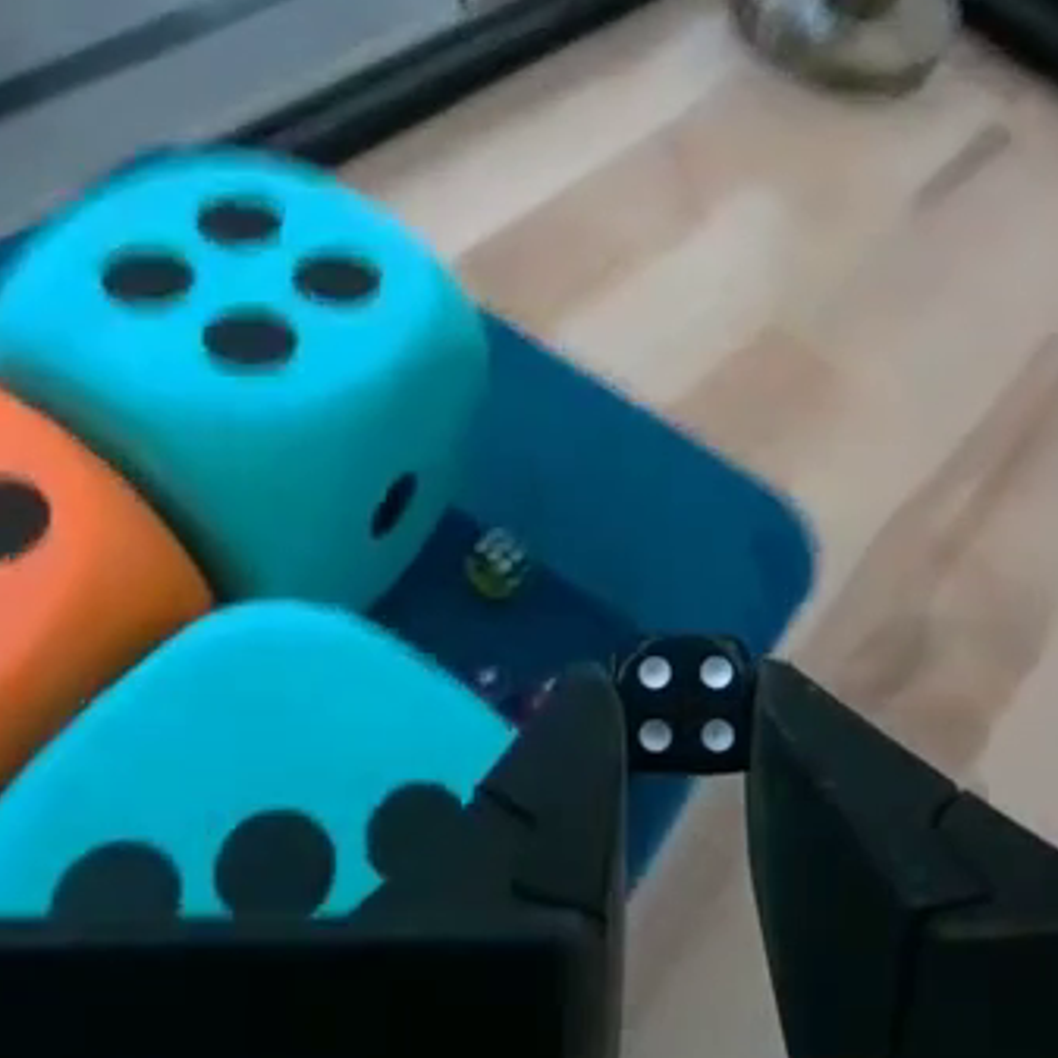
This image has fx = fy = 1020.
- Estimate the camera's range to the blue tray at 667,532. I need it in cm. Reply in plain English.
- In this image, the depth of the blue tray at 667,532 is roughly 24.4 cm.
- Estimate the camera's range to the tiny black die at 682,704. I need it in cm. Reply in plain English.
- In this image, the depth of the tiny black die at 682,704 is roughly 10.1 cm.
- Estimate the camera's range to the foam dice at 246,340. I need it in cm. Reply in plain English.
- In this image, the depth of the foam dice at 246,340 is roughly 19.0 cm.
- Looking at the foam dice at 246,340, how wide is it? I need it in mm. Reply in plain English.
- To fit around the foam dice at 246,340, the fingers should spread 100 mm.
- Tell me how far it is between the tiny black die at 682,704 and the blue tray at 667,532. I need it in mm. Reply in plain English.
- The distance from the tiny black die at 682,704 to the blue tray at 667,532 is 145 mm.
